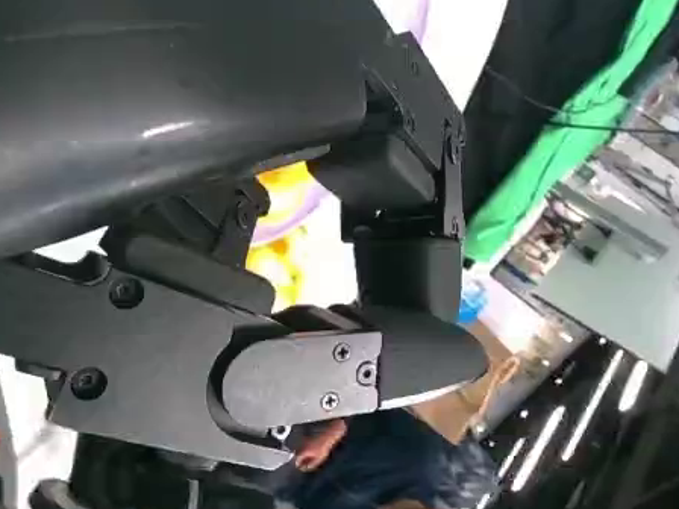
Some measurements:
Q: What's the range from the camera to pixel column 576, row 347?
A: 5404 mm
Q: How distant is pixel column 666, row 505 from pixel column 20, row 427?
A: 4182 mm
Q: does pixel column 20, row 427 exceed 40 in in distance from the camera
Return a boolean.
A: false
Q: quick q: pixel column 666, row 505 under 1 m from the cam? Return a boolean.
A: false
